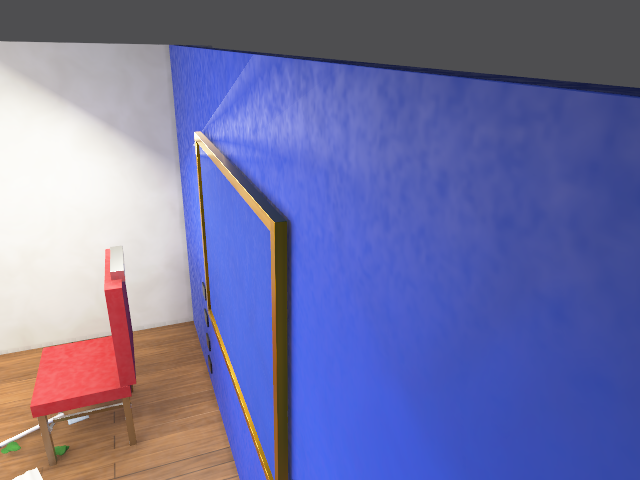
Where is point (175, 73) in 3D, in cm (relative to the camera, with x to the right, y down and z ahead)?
(-111.6, -128.6, 371.9)

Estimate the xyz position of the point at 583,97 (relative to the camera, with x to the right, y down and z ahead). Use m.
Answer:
(0.260, -0.141, 0.475)

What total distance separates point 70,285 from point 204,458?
2076 mm

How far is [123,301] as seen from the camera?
2953 millimetres

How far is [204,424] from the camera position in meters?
3.57

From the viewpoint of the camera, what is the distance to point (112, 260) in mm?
3131

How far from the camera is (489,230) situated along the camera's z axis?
625 mm

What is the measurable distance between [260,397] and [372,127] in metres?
1.45

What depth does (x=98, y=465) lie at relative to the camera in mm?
3209

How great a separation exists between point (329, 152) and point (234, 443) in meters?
2.64

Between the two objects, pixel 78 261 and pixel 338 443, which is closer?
pixel 338 443

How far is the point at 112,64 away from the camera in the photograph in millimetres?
3810

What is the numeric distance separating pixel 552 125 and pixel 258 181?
4.257 feet

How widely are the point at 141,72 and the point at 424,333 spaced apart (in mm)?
3815

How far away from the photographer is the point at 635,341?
1.494 feet

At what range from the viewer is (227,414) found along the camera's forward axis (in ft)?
10.84

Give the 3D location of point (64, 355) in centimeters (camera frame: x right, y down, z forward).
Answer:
(-183.7, 83.0, 346.0)

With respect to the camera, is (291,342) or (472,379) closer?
(472,379)

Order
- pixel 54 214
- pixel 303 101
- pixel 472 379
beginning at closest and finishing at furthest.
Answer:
pixel 472 379
pixel 303 101
pixel 54 214

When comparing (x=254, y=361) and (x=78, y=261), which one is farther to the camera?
(x=78, y=261)

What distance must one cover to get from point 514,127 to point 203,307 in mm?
3589

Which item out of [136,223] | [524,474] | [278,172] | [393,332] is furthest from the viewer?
[136,223]

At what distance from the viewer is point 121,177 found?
4139mm
